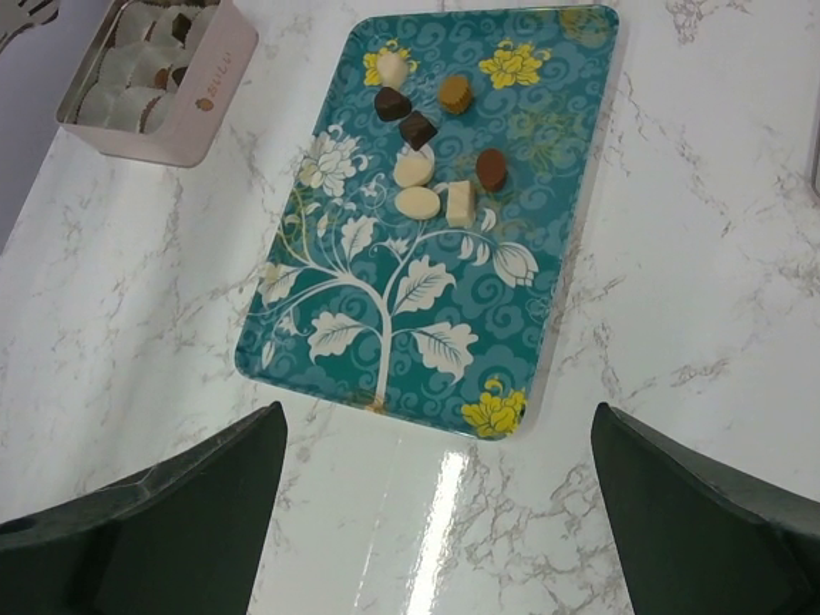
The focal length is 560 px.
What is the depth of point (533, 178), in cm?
45.3
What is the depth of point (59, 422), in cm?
56.4
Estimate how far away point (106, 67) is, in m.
0.654
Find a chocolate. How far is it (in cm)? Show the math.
Pixel: (390, 103)
Edges: (375, 103), (410, 103)
Size in pixels = 410 - 375 = 35 px
True size ~ 3.3 cm
Distance from the camera = focal length * true size / size in pixels = 560 * 3.3 / 35 = 52.8 cm
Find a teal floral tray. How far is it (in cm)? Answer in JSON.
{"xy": [383, 312], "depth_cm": 46.5}
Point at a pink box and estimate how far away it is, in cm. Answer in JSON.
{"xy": [181, 141], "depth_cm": 57.3}
